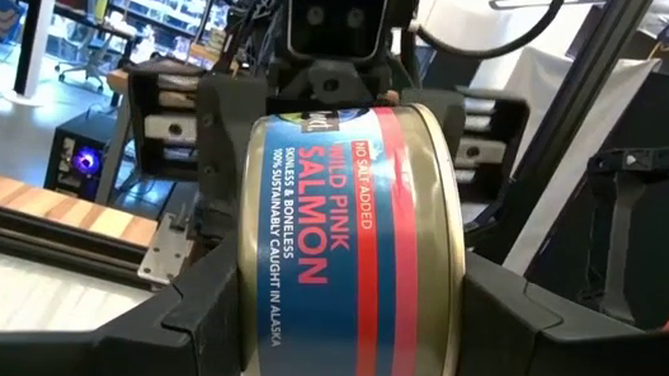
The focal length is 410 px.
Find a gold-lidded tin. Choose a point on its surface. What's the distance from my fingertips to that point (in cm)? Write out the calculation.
Where the fingertips would meet: pixel (332, 253), depth ~ 11.0 cm
Gold-lidded tin: pixel (354, 264), depth ~ 8.1 cm
Forward = object depth - fingertip depth = 8.1 - 11.0 = -2.9 cm
Right of the fingertips ~ 0.2 cm
Down from the fingertips ~ -0.3 cm
Total distance = sqrt(forward**2 + right**2 + down**2) = sqrt((-2.9)**2 + 0.2**2 + (-0.3)**2) = 2.9 cm
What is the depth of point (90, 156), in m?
1.871
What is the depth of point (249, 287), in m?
0.083
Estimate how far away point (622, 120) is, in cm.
202.7
